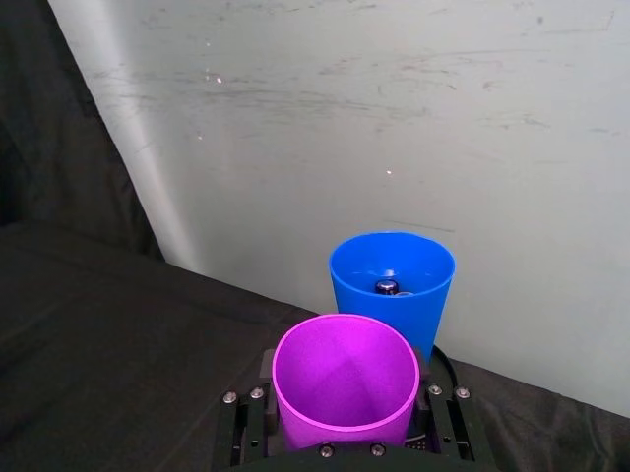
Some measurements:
Operator: how far away is point <271, 313> from point <182, 276>
Use m. Roughly is fine. Answer in JSON.
Robot: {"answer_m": 0.15}
Operator: Tell me how far it is between point <497, 87> and point <88, 419>. Use m. Roughly is fine. Answer in JSON.
Robot: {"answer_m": 0.57}
Operator: Less than 0.17 meters between the lens and point <271, 313>? Answer in JSON.
Robot: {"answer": false}
Operator: closest to cam between point <127, 409> and point <182, 276>? Answer in JSON.
Robot: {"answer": "point <127, 409>"}
